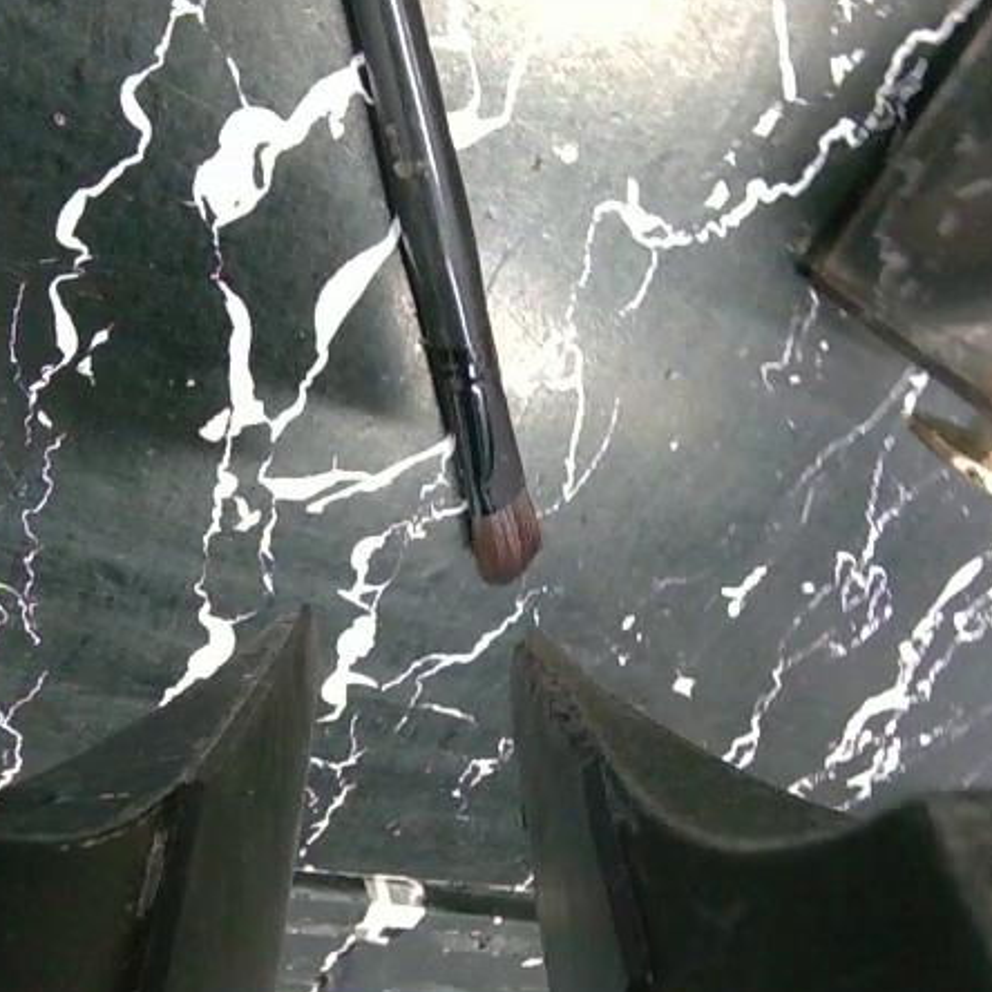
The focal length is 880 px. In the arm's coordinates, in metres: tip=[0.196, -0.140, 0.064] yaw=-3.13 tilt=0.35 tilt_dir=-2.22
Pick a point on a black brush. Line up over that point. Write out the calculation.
Black brush: at (423, 182)
Going straight down, the gripper lands at: (363, 493)
Gap right in the picture ~ 0.012 m
Gap up in the picture ~ 0.064 m
Picture right, in the arm's axes = (cos(yaw), sin(yaw)) = (cos(-3.13), sin(-3.13)) = (-1.000, -0.012)
Picture up, in the arm's axes = (-sin(yaw), cos(yaw)) = (0.012, -1.000)
Move = gap right * picture right + gap up * picture up = 0.012 * (-1.000, -0.012) + 0.064 * (0.012, -1.000) = (-0.011, -0.064) m
Target = tip + move = (0.196, -0.140) + (-0.011, -0.064) = (0.185, -0.204) m
Distance to move = sqrt((-0.011)**2 + (-0.064)**2) = 0.065 m
Lined up before moving (within 0.02 m)? 0.065 >= 0.02, so no
